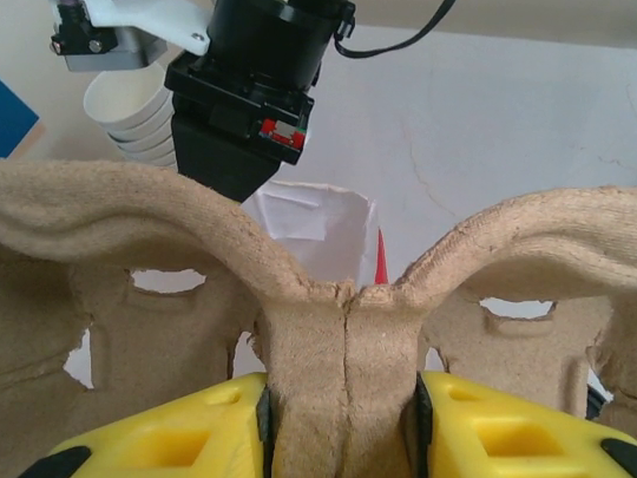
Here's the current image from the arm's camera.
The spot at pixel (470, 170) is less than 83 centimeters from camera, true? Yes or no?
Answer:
yes
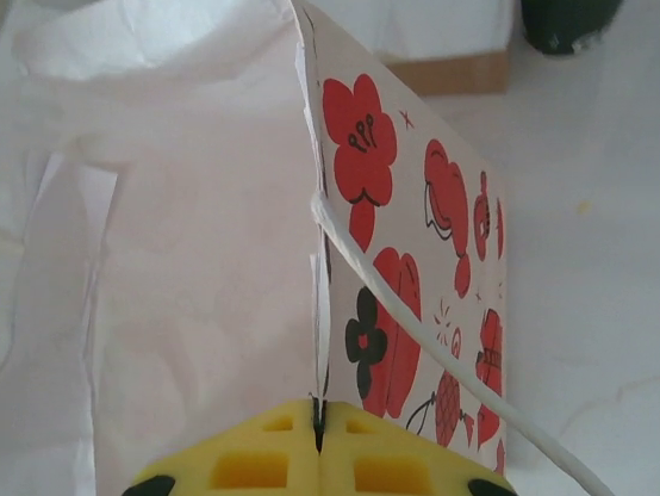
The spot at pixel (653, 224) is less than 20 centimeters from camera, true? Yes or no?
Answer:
no
